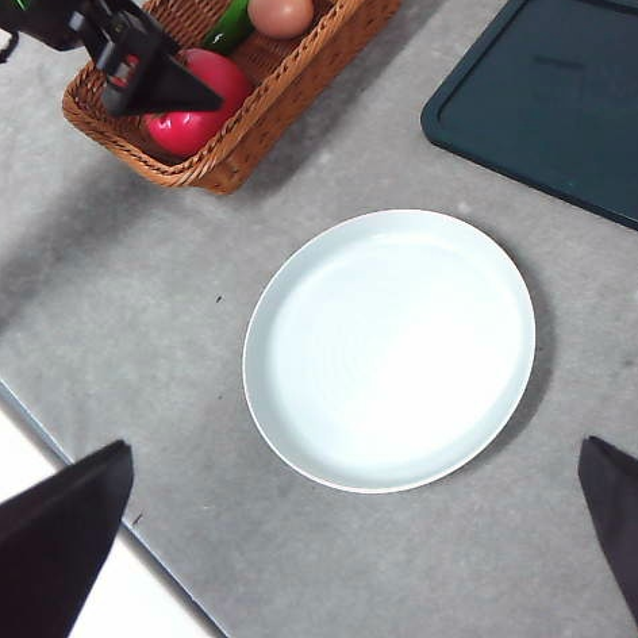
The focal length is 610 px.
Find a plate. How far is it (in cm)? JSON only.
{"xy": [388, 348], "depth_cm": 38.4}
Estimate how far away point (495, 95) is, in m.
0.440
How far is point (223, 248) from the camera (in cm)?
46.7
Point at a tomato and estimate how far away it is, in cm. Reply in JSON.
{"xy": [189, 119], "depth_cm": 45.2}
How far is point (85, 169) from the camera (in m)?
0.559
